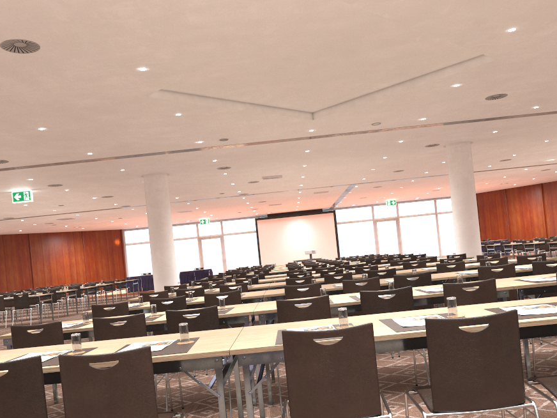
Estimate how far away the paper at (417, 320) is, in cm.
331.7
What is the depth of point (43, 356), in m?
3.37
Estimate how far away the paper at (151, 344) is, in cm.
336.2
